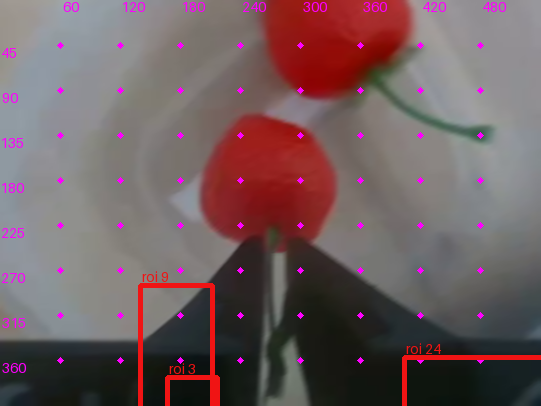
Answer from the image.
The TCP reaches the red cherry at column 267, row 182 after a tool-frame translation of 0.4 cm to the left, 1.8 cm up and 0.0 cm forward.
